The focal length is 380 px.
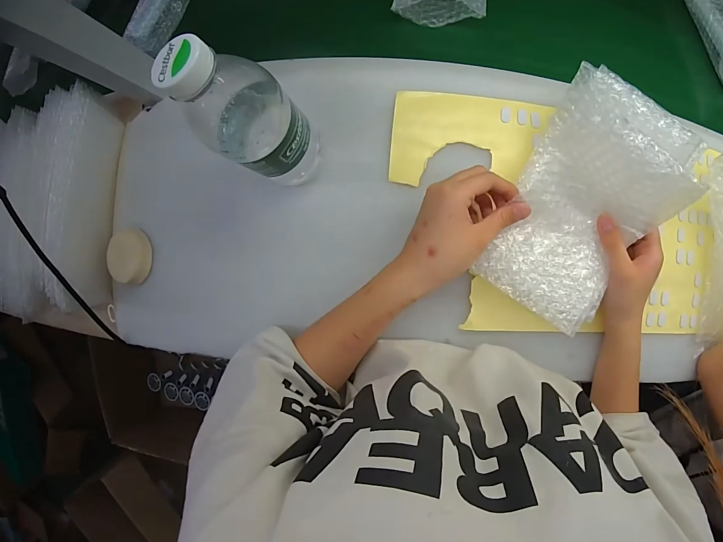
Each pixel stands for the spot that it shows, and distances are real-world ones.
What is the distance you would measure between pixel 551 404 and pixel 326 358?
19.3cm

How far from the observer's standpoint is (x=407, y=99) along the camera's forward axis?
1.175 feet

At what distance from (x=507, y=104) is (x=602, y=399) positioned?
12.87 inches

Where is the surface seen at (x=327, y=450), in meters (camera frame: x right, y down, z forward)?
(-0.027, 0.109, 0.221)

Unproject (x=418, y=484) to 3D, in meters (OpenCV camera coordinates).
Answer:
(0.025, 0.117, 0.186)

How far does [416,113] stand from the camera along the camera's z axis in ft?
1.169

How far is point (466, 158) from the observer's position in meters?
0.354

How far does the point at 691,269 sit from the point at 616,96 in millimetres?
244

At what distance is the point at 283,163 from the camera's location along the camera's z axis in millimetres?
292

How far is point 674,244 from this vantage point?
1.050 ft

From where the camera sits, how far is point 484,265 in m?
0.317

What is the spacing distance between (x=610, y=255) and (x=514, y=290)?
0.320 ft

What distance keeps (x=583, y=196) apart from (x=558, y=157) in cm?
4.2

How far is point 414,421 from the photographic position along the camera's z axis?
23.2cm

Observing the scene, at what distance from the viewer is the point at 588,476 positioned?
0.613ft

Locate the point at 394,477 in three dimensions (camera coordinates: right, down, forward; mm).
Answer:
(13, 114, 191)

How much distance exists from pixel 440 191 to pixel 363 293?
4.16 inches

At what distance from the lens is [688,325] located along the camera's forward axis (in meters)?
0.319
